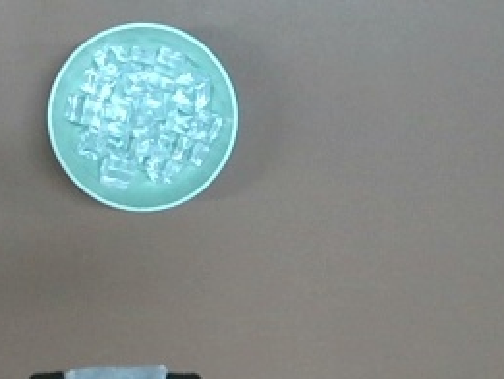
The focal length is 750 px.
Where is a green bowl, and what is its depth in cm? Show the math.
Pixel: (143, 196)
Endpoints: (49, 117), (236, 117)
Span in the image = 236 - 49 = 187 px
Physical span ≈ 13.5 cm
Depth = focal length * physical span / span in the image = 750 * 13.5 / 187 = 54.1 cm
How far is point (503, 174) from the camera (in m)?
0.59
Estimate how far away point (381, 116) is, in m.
0.58
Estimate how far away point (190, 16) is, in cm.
57.1
